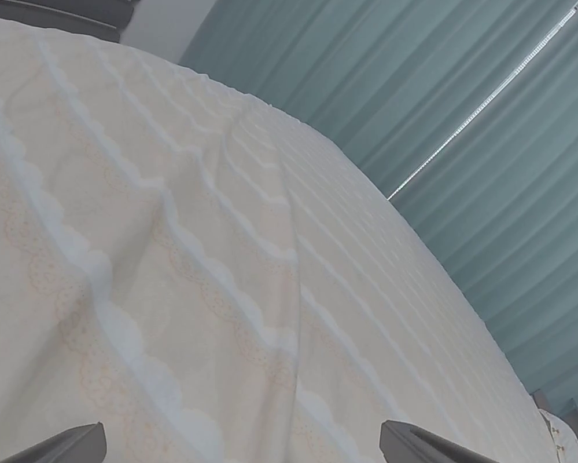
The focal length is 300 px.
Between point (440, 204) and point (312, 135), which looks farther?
point (440, 204)

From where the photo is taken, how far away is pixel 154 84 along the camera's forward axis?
1.145 feet

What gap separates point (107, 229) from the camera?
14.1 centimetres

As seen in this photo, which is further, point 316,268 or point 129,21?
point 129,21

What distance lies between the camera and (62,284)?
10.2 centimetres

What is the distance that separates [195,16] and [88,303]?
2324 millimetres

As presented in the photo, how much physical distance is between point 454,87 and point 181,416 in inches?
64.27

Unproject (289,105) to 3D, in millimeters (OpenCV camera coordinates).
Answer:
(12, -712, 1678)

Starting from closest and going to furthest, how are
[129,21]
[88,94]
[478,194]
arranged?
[88,94], [478,194], [129,21]

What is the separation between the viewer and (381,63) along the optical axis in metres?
1.42

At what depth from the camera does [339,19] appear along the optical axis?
1.48 meters

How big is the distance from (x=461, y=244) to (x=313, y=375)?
142.8 centimetres

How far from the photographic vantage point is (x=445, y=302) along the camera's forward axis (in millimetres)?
644

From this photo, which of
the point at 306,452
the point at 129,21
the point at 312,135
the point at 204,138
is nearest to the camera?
the point at 306,452

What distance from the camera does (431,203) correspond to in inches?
55.08

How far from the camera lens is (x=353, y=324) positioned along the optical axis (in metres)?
0.26

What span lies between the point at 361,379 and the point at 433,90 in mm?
1509

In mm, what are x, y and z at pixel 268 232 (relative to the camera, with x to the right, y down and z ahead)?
(-18, 0, 267)

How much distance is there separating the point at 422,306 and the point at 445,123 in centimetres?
118.5

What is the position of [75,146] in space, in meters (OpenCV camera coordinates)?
(-0.144, -0.065, 0.175)

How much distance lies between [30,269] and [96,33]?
73.35 inches

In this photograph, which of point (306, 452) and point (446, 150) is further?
point (446, 150)

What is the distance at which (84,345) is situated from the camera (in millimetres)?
93
